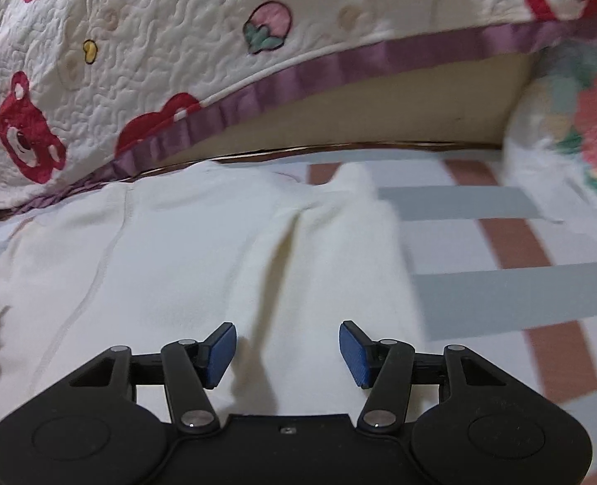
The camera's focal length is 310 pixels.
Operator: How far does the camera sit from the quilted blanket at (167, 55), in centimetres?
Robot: 35.4
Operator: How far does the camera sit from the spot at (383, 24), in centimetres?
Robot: 30.6
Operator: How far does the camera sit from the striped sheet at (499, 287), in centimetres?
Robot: 22.2
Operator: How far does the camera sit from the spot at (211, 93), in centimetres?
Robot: 39.5
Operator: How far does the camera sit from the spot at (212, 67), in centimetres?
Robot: 36.9
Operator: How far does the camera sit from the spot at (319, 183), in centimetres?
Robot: 37.3
